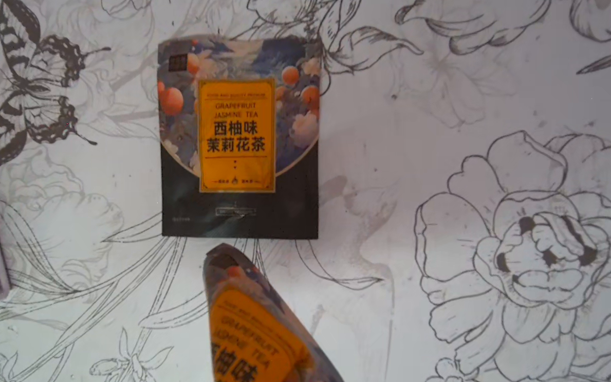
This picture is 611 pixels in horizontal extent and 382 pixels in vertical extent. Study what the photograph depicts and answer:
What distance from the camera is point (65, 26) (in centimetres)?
16.9

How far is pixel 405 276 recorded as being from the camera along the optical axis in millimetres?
173

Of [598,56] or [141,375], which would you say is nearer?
[141,375]

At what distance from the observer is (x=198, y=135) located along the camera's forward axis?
0.542ft

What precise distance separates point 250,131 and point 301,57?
4.1 cm

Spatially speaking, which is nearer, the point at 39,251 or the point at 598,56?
the point at 39,251

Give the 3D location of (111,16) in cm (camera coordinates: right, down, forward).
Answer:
(-9.9, -8.3, 17.0)

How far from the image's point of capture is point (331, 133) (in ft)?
0.570

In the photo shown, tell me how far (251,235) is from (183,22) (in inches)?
4.10

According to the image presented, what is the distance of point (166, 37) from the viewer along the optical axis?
17.1cm

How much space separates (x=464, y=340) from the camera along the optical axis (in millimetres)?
173

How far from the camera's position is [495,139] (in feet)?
0.584

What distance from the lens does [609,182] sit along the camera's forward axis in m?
0.180

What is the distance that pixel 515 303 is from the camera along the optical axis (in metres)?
0.175

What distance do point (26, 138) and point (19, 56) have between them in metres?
0.040

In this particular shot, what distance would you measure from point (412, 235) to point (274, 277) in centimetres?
6.8

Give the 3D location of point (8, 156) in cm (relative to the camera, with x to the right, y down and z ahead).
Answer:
(-15.8, -1.8, 16.3)

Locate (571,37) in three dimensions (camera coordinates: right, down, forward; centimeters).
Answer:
(11.5, -6.2, 18.2)

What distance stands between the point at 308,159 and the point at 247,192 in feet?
0.107

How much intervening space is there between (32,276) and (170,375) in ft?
0.295
